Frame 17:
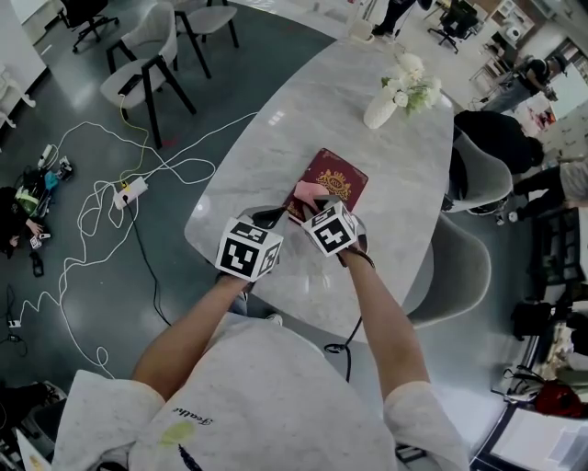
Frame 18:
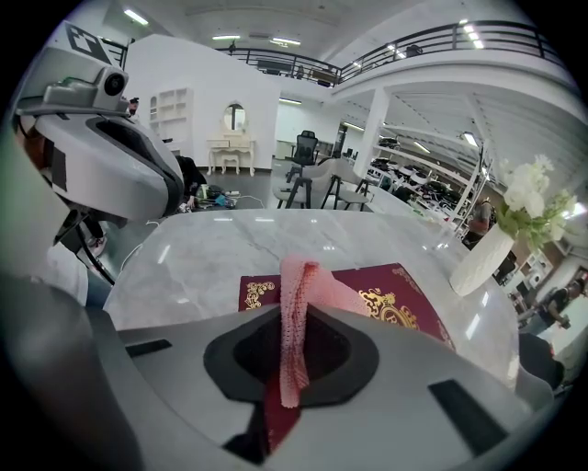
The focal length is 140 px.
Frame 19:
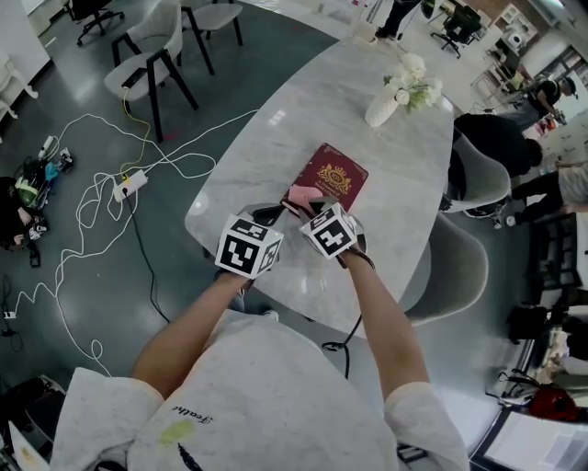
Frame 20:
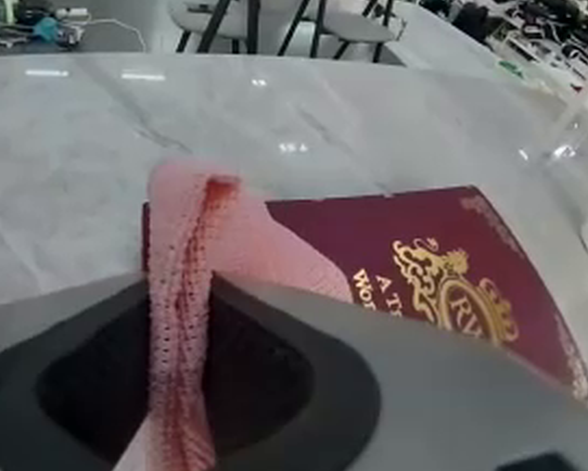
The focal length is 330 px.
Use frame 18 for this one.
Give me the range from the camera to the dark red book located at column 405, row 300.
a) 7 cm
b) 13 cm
b) 13 cm

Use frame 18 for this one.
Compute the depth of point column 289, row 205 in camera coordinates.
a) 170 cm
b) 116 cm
b) 116 cm

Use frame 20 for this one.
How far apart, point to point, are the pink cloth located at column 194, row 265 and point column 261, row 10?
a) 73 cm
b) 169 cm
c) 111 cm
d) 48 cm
c) 111 cm

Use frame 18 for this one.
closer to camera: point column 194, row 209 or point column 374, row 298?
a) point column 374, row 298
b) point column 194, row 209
a) point column 374, row 298

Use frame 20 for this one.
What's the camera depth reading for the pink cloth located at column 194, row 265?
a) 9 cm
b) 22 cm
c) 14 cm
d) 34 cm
a) 9 cm

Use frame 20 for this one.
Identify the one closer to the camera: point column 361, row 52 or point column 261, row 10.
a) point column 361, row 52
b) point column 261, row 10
b) point column 261, row 10

